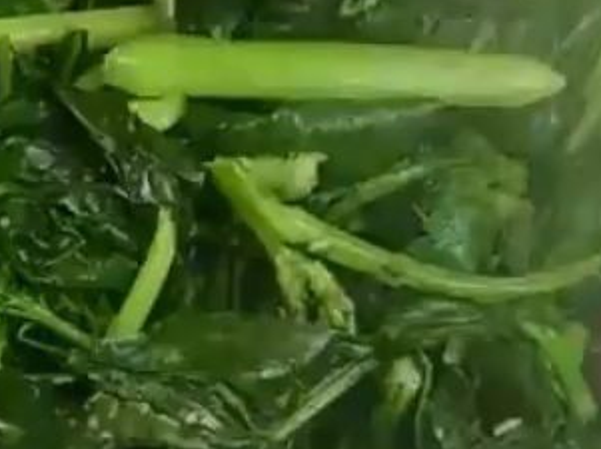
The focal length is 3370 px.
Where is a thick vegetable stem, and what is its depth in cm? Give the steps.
Location: (324, 70)
Edges: (104, 62), (560, 78)
Apparent size = sqrt((560 - 104)**2 + (78 - 62)**2) = 456 px
Actual size ~ 8.3 cm
Depth = focal length * actual size / apparent size = 3370 * 8.3 / 456 = 61.3 cm
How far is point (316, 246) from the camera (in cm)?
60.7
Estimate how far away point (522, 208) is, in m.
0.62
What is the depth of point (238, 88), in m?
0.61
